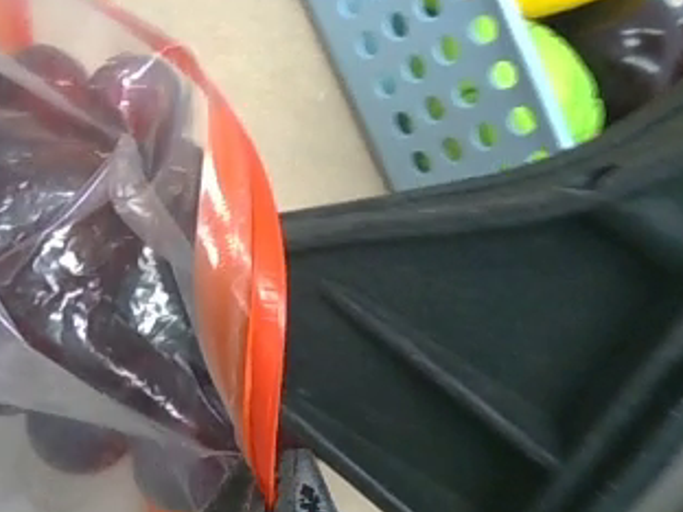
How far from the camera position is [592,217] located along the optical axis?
131mm

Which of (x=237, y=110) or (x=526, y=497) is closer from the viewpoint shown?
(x=526, y=497)

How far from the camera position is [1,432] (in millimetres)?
212

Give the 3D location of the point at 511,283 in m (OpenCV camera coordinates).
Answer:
(0.027, 0.005, 0.139)

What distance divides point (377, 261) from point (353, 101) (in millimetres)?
184

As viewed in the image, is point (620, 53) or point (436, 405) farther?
point (620, 53)

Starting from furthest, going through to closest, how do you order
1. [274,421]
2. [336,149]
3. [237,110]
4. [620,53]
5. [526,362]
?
[620,53] > [336,149] > [237,110] > [526,362] > [274,421]

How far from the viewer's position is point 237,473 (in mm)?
129

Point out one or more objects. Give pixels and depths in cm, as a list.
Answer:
- orange zipper (233, 265): 12.5 cm

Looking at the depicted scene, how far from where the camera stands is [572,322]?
0.453 ft

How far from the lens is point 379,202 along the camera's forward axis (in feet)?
0.48

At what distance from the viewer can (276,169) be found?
293mm

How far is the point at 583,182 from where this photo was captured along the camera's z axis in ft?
0.43

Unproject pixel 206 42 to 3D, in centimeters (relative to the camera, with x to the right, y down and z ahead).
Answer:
(-4.5, -7.0, 28.7)

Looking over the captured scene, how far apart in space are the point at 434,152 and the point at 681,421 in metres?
0.19

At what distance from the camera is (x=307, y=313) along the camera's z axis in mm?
146

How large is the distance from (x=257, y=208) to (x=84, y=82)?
68mm
